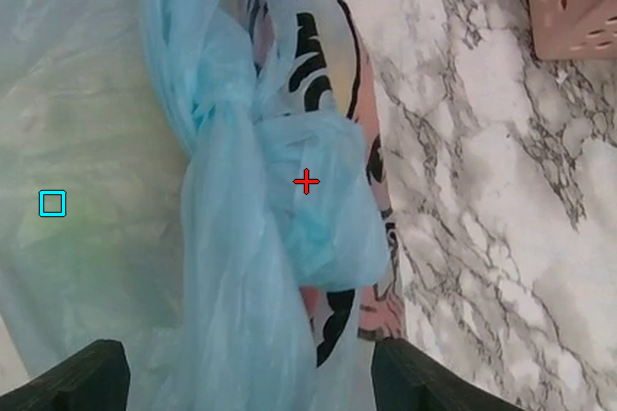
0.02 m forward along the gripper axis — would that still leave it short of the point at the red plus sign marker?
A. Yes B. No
A.
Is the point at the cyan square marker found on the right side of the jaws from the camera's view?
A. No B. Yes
A.
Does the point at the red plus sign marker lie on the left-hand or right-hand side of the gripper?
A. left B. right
B.
